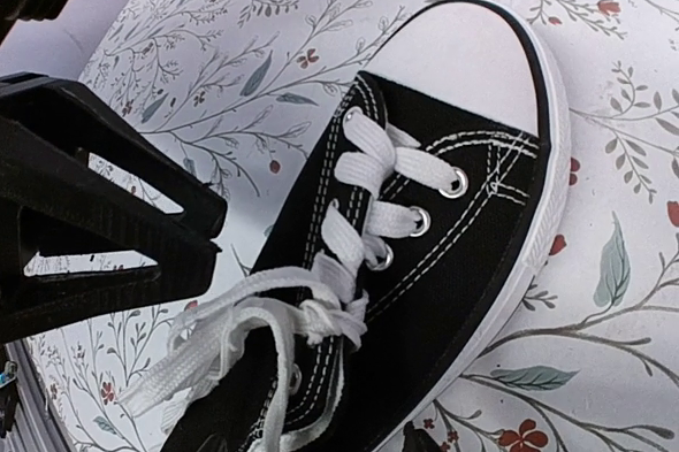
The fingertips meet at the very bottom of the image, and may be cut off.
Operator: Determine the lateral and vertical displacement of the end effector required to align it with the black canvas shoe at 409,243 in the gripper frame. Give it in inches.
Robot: It's 1.1 inches right and 1.5 inches up in the gripper's frame.
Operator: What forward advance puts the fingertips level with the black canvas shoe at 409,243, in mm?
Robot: About 45 millimeters.
